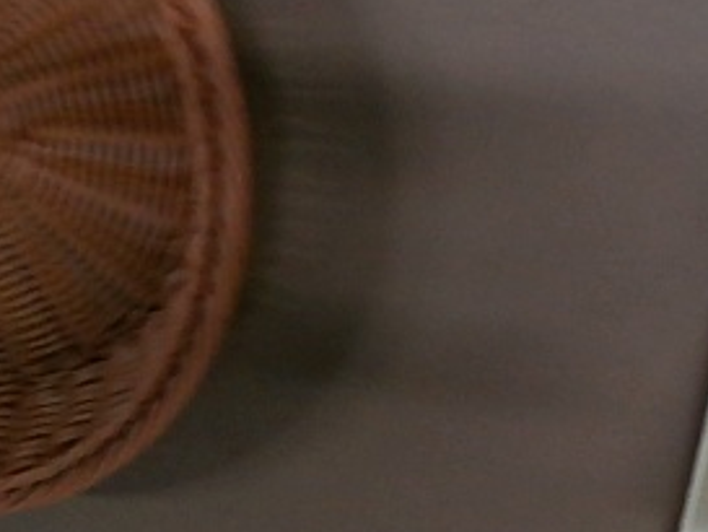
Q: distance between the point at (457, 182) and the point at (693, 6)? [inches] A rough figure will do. 4 inches
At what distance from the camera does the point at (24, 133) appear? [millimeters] 416 millimeters
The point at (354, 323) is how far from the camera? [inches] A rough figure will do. 16 inches
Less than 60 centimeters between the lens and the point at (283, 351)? yes
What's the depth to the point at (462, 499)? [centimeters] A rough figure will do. 41 centimeters
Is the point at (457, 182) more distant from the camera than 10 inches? yes
